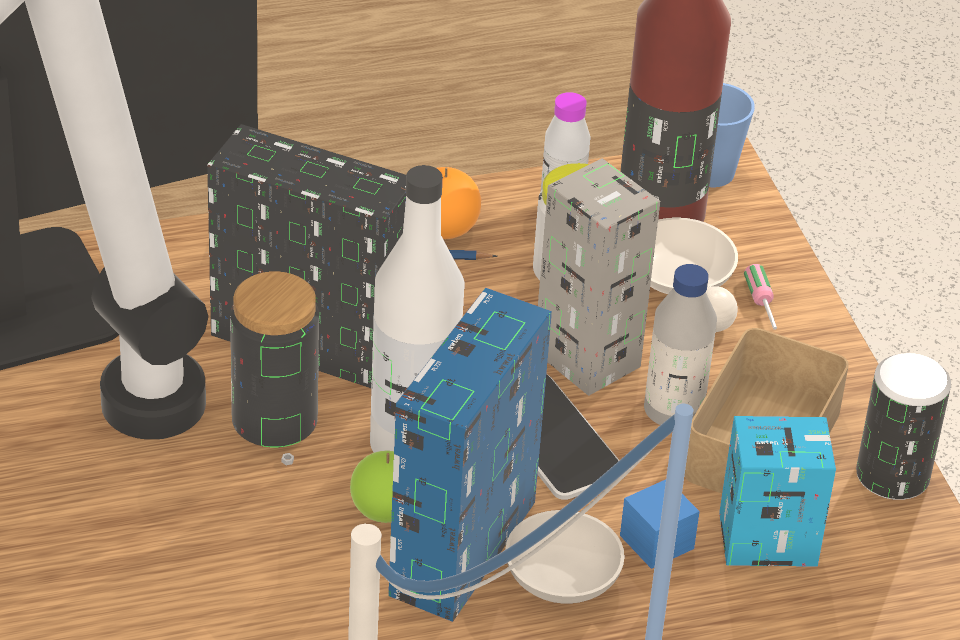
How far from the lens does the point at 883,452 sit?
2.376 m

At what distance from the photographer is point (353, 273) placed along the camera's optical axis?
2.404 m

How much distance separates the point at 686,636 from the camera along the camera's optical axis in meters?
2.277

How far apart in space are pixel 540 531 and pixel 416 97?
3.454 feet

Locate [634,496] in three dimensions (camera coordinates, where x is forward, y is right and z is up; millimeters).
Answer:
(2333, 132, -151)

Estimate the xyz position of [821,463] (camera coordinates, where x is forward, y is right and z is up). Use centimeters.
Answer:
(227.0, 28.4, -11.9)

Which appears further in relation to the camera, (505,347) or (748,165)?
(748,165)

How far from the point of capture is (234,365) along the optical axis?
2376mm

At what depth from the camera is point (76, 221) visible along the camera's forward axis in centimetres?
292.3

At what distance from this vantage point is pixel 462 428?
2.129 meters

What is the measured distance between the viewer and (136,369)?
2390 millimetres

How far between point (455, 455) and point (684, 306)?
1.077 ft

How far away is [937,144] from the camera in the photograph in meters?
4.364

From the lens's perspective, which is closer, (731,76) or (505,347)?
(505,347)

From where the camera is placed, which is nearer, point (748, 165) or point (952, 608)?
point (952, 608)

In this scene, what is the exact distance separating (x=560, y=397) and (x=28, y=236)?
1.776ft

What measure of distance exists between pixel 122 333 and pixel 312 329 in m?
0.165
